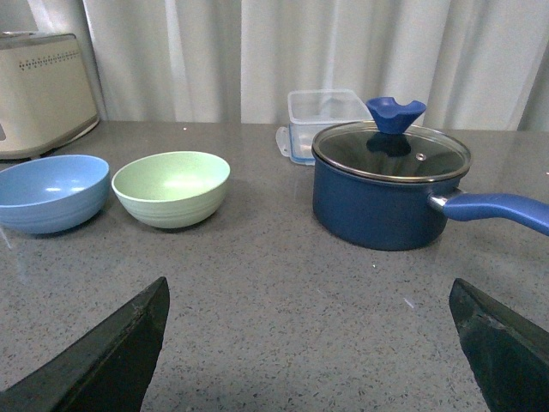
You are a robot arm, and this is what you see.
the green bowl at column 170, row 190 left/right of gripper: left
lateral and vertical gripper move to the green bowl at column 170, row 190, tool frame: 5.8 inches to the left, 5.3 inches down
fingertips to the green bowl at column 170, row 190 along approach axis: 12.9 inches
